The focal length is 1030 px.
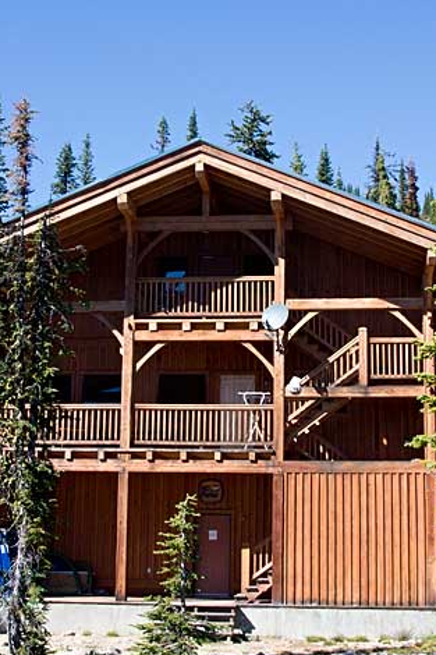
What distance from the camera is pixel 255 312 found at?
2295 centimetres

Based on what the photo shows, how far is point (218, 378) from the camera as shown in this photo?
24.9m

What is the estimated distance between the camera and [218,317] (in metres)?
23.0

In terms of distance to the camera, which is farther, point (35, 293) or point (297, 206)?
point (297, 206)

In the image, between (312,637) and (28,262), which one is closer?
(28,262)

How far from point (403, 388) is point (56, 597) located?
8.99 metres

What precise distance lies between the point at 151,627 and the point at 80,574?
11.3 metres

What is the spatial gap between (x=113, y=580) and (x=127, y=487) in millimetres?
3218

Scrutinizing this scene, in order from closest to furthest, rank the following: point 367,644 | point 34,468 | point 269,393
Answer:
point 34,468 → point 367,644 → point 269,393

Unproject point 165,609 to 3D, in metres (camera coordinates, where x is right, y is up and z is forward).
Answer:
(-0.68, -3.64, 13.44)

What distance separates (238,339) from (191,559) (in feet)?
30.8

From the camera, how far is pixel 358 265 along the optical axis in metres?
24.2

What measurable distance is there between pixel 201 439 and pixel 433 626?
6.19 metres

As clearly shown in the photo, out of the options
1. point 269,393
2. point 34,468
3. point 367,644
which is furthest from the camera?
point 269,393

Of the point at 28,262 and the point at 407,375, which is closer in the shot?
the point at 28,262

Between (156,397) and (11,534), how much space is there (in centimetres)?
624

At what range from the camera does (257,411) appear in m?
23.0

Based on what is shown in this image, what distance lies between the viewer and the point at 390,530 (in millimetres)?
21894

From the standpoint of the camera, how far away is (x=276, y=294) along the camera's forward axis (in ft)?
74.6

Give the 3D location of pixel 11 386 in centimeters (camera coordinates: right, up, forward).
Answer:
(-322, -92, 1617)

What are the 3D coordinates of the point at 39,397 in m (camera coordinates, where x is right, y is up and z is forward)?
(-2.77, -1.09, 16.13)

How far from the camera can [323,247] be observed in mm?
24491

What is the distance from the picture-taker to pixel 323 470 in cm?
2210
